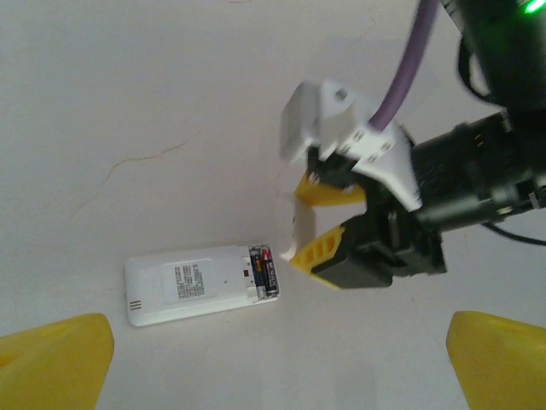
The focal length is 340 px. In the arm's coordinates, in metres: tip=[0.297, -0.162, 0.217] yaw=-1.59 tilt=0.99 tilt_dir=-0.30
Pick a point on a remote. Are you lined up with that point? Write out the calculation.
Remote: at (197, 284)
Spot straight below the gripper: (179, 362)
Offset right in the picture ≈ 0.005 m
Offset up in the picture ≈ 0.057 m
Picture right, in the arm's axes = (cos(yaw), sin(yaw)) = (cos(-1.59), sin(-1.59)) = (-0.019, -1.000)
Picture up, in the arm's axes = (-sin(yaw), cos(yaw)) = (1.000, -0.019)
Move = offset right * picture right + offset up * picture up = 0.005 * (-0.019, -1.000) + 0.057 * (1.000, -0.019) = (0.057, -0.006) m
Target = tip + move = (0.297, -0.162) + (0.057, -0.006) = (0.354, -0.168) m
Length of the move = sqrt(0.057^2 + (-0.006)^2) = 0.057 m
Lined up (within 0.02 m)? 0.057 >= 0.02, so no
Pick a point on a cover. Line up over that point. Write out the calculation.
Cover: at (300, 224)
Spot straight below the gripper: (179, 362)
Offset right in the picture ≈ 0.071 m
Offset up in the picture ≈ 0.096 m
Picture right, in the arm's axes = (cos(yaw), sin(yaw)) = (cos(-1.59), sin(-1.59)) = (-0.019, -1.000)
Picture up, in the arm's axes = (-sin(yaw), cos(yaw)) = (1.000, -0.019)
Move = offset right * picture right + offset up * picture up = 0.071 * (-0.019, -1.000) + 0.096 * (1.000, -0.019) = (0.095, -0.073) m
Target = tip + move = (0.297, -0.162) + (0.095, -0.073) = (0.392, -0.235) m
Length of the move = sqrt(0.095^2 + (-0.073)^2) = 0.120 m
Lined up to begin with (within 0.02 m)? 0.120 >= 0.02, so no
